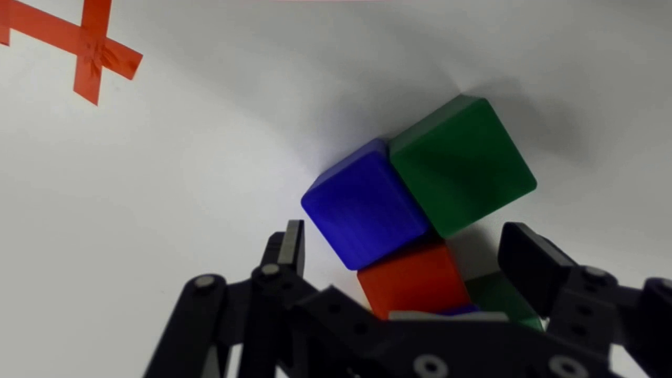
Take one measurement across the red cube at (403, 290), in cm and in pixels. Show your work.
True span ~ 4.9 cm
Edges: (369, 303), (457, 270)
Span in the image = sqrt((457 - 369)**2 + (303 - 270)**2) = 94 px
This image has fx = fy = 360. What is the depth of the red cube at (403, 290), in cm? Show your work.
Depth = focal length * true span / span in the image = 360 * 4.9 / 94 = 18.8 cm
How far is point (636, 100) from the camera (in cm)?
19.3
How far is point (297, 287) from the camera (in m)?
0.11
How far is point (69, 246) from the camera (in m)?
0.28
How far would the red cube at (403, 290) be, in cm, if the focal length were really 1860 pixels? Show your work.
Depth = focal length * true span / span in the image = 1860 * 4.9 / 94 = 97.0 cm
